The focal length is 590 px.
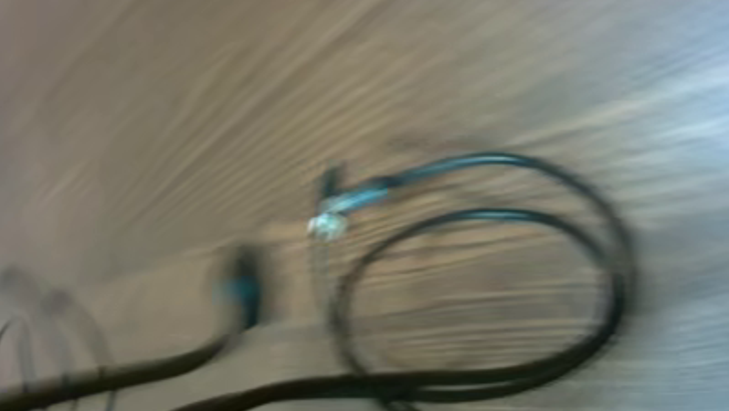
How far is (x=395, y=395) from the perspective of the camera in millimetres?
348

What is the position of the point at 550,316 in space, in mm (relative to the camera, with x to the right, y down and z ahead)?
(90, 54, 280)

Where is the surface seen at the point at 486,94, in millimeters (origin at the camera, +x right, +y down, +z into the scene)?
(60, -54, 294)

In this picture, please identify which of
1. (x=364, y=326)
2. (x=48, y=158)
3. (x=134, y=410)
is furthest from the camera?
(x=48, y=158)

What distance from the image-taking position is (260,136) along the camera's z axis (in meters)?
0.409

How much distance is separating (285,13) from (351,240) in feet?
0.486

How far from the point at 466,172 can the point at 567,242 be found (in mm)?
63

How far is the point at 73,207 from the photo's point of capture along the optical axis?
61.0 cm

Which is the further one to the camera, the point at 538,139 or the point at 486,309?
the point at 486,309

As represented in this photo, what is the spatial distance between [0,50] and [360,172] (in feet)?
1.815

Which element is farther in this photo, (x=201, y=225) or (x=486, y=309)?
(x=201, y=225)

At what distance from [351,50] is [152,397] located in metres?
0.379

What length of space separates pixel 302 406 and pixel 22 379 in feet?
1.772

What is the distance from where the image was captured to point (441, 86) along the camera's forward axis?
1.022 ft

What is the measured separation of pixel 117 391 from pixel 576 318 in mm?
487

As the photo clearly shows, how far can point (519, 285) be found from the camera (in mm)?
290

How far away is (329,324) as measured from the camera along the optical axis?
380 mm

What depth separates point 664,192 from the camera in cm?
24.3

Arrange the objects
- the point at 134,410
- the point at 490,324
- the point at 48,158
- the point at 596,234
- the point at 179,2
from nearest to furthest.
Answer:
the point at 596,234 < the point at 490,324 < the point at 179,2 < the point at 134,410 < the point at 48,158

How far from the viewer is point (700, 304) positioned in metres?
0.236

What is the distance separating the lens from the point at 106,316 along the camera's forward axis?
58.6 cm

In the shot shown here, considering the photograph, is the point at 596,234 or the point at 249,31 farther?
the point at 249,31

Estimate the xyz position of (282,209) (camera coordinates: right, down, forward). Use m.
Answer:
(-0.055, 0.003, 0.401)
